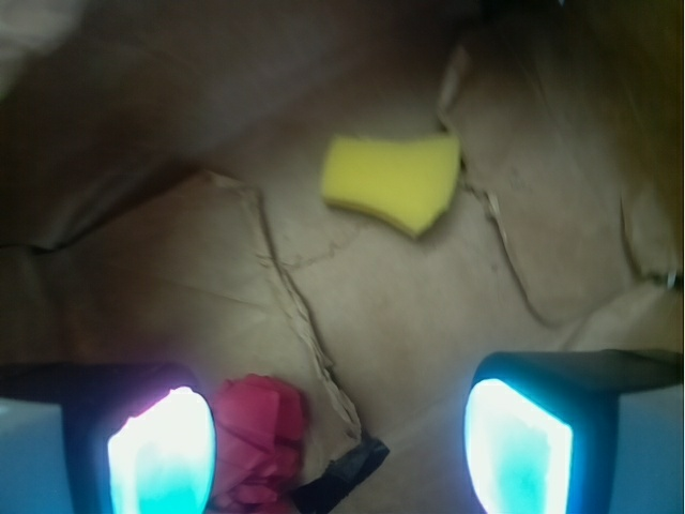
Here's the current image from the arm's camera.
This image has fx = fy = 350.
> Give me the depth of the surface at (x=402, y=395). [centimetres]
18.6 centimeters
> Give me the depth of the yellow sponge wedge at (x=395, y=182). [centimetres]
17.4 centimeters
> Give me the depth of the surface at (x=354, y=326). [centimetres]
19.0 centimeters
> Give me the depth of the surface at (x=545, y=171). [centimetres]
19.9 centimeters
> Give me the depth of the brown paper bag at (x=161, y=278). [centimetres]
18.8 centimeters
> Give me the depth of the surface at (x=241, y=255). [centimetres]
18.9 centimeters
> How far is the brown paper bag at (x=161, y=278) away from the yellow sponge wedge at (x=395, y=182) in centimetres?
13.3 centimeters
